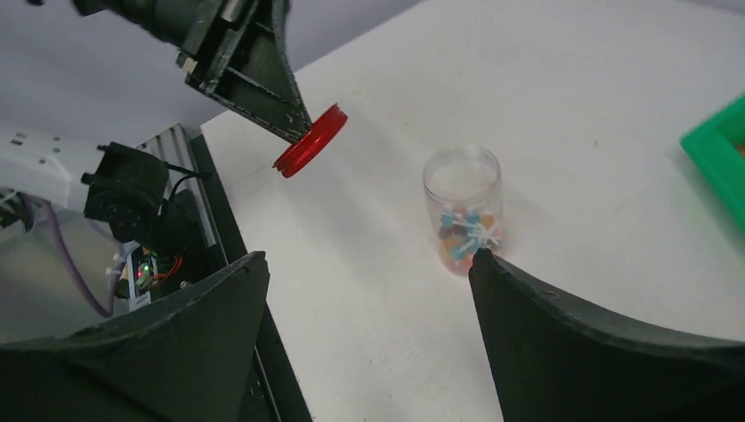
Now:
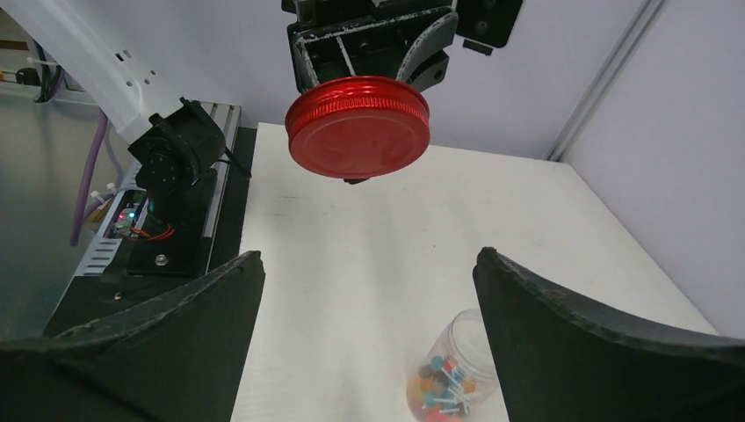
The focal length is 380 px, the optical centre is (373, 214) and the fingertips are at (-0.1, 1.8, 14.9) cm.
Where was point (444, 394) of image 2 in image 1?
[467, 241]
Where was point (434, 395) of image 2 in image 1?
[458, 247]
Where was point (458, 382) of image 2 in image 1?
[474, 224]
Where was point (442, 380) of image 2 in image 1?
[459, 231]
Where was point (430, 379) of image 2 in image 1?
[450, 236]
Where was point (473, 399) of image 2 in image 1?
[495, 231]
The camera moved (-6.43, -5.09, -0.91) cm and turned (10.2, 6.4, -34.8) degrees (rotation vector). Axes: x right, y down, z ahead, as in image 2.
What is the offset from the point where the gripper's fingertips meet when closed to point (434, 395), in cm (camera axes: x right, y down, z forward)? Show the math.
Same point in image 1: (458, 247)
Lens distortion: small
Without the rotation = (458, 247) rotated by (-10.2, -6.4, 34.8) degrees = (364, 344)
Parallax in x = 364 - 434 = -70 px
Pixels from centre = 364 - 373 = -9 px
Depth = (focal length · move right - pixels from centre · move ahead) / parallax = (380 · (-6.43) - (-9) · (-0.91)) / (-70) = (-2443.4 - 8.19) / (-70) = -2451.59 / (-70) = 35.0 cm
Right of the camera ≈ 5.7 cm
Down from the camera ≈ 16.8 cm
Offset = (right, down, depth) - fingertips = (5.7, 16.8, 35.0) - (-0.1, 1.8, 14.9) = (5.8, 15.0, 20.1) cm
Between the fingers? no
